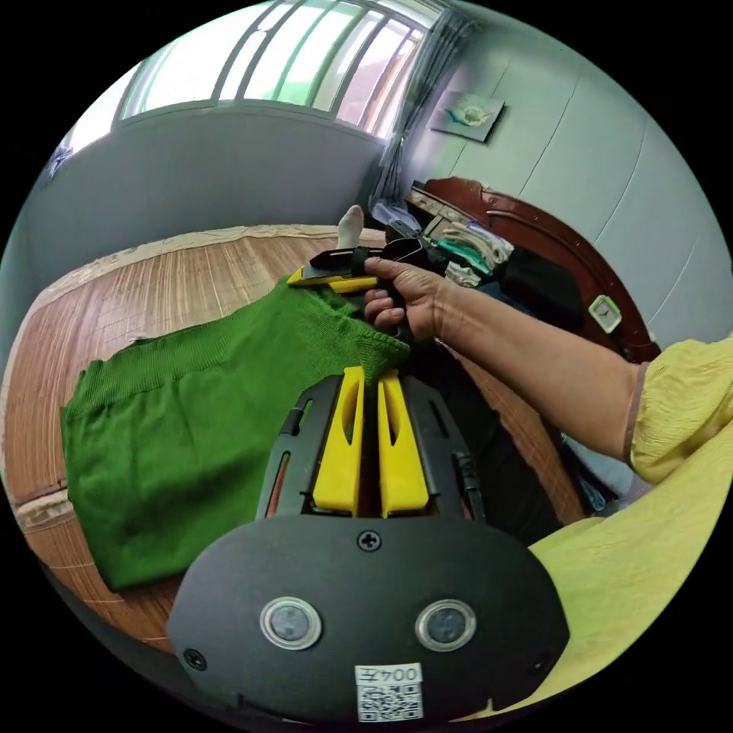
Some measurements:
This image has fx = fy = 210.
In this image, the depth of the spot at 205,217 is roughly 92 cm.
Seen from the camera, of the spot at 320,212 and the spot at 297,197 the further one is the spot at 320,212.
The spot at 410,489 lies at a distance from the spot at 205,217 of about 173 cm.
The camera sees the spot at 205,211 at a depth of 89 cm.
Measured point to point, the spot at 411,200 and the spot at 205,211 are 156 cm apart.
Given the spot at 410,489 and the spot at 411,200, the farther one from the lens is the spot at 411,200.
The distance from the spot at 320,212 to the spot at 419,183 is 88 cm.
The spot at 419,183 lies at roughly 137 cm from the camera.
